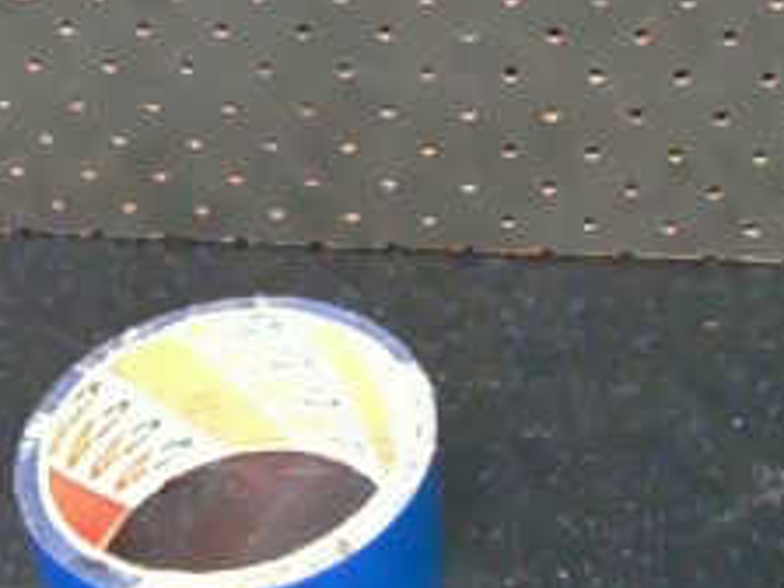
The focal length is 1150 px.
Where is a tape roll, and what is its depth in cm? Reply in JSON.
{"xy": [229, 488], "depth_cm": 29.9}
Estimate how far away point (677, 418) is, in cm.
31.5
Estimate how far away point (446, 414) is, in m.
0.32
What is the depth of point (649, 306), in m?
0.36
